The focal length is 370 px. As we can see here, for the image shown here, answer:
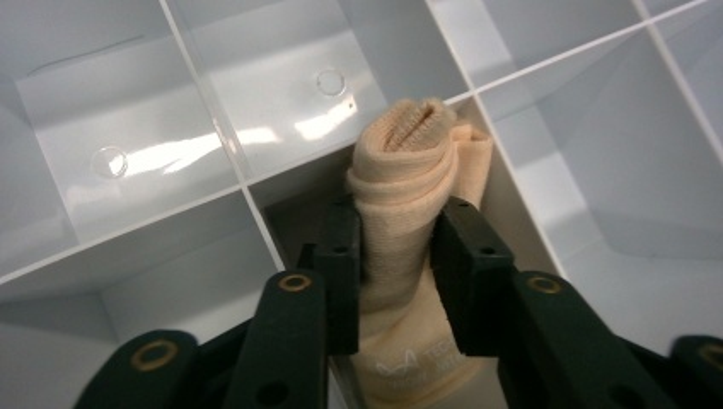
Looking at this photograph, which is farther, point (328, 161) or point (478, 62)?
point (478, 62)

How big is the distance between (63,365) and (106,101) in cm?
8.8

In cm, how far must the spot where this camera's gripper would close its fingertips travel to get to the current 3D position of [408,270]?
2.7

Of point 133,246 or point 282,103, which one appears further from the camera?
point 282,103

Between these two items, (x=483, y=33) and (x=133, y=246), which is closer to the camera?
(x=133, y=246)

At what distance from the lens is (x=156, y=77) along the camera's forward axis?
0.136 metres

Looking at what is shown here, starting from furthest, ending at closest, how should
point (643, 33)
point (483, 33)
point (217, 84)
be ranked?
1. point (483, 33)
2. point (217, 84)
3. point (643, 33)

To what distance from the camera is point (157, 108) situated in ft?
0.441

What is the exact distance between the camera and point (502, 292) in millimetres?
66

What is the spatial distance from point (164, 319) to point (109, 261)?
0.131ft

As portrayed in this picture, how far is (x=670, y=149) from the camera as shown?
0.376ft

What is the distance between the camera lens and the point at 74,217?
12.5cm

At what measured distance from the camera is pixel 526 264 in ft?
0.337

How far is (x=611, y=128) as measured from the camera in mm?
131

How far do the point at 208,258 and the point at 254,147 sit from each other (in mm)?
43

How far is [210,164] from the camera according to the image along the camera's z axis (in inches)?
5.29

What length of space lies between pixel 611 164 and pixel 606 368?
11.6 cm

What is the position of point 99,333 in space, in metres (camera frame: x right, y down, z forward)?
(-0.082, 0.040, 0.114)

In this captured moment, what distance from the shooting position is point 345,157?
94 mm

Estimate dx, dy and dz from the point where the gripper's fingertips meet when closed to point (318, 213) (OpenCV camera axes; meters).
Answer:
(-0.026, -0.004, 0.023)

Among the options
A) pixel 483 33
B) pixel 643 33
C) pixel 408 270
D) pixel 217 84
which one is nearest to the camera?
pixel 408 270

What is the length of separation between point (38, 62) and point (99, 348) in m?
0.098

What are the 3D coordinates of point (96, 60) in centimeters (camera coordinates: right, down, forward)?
(-9.6, -5.2, 13.3)

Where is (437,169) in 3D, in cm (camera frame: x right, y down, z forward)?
(1.6, -0.8, 8.0)

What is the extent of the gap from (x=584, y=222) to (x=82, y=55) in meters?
0.203

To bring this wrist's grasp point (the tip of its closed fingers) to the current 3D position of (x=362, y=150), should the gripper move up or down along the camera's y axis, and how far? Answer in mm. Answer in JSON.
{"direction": "up", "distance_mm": 19}

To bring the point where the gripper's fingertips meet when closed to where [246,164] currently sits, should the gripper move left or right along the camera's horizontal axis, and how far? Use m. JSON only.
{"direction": "left", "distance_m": 0.050}
